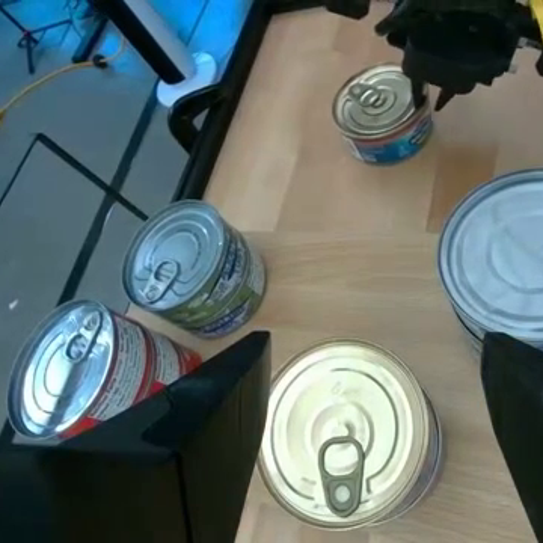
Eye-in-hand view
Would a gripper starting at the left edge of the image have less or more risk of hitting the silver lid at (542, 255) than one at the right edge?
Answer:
less
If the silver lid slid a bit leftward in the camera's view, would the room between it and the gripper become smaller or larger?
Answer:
smaller
